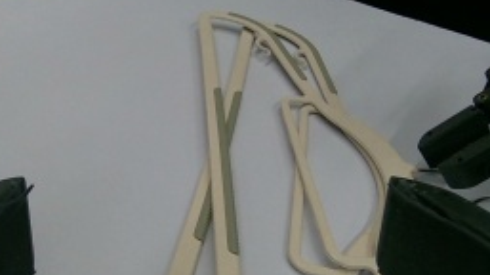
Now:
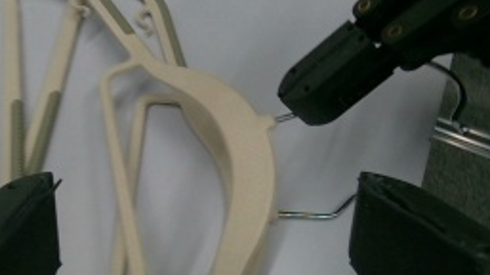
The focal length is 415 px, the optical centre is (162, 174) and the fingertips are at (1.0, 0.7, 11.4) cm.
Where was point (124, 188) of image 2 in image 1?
[298, 157]
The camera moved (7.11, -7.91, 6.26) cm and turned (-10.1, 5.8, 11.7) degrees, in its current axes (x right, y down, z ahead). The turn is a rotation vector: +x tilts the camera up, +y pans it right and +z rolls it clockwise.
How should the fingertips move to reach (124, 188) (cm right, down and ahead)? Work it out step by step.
In image 1: (298, 157)
Lens distortion: small
Corrected for the turn = (298, 157) rotated by (10.1, -5.8, -11.7) degrees = (242, 61)
Shift in y = 61 - 188 = -127 px
Pixels from centre = 61 - 174 = -113 px
Depth = (focal length × move down - pixels from centre × move ahead) / shift = (415 × (-7.91) - (-113) × 6.26) / (-127) = (-3282.65 - (-707.38)) / (-127) = -2575.27 / (-127) = 20.3 cm
Right of the camera = (x - centre x) × depth / focal length = (124 - 162) × 20.3 / 415 = -1.9 cm
Down from the camera = (y - centre y) × depth / focal length = (188 - 174) × 20.3 / 415 = 0.7 cm
From the fingertips = (right, down, depth) - fingertips = (-1.9, 0.7, 20.3) - (1.0, 0.7, 11.4) = (-2.9, 0.0, 8.9) cm
Is that point where the fingertips would close? no
